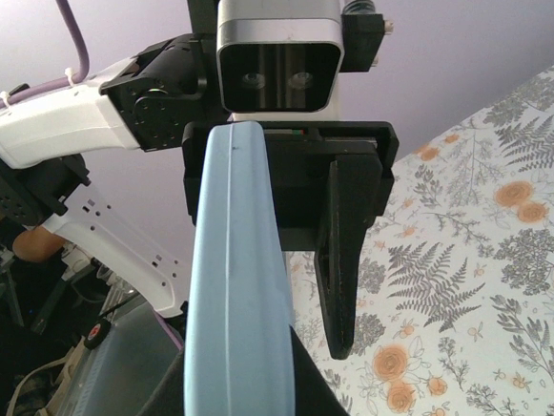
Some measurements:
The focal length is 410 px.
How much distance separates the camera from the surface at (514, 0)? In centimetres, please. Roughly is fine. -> 64 cm
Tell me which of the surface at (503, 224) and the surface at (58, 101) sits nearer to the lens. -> the surface at (58, 101)
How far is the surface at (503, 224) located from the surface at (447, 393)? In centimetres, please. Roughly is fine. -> 21 cm
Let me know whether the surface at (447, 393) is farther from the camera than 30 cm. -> yes
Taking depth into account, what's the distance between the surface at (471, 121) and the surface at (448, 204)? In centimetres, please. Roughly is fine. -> 18 cm
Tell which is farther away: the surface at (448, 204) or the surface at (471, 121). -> the surface at (471, 121)
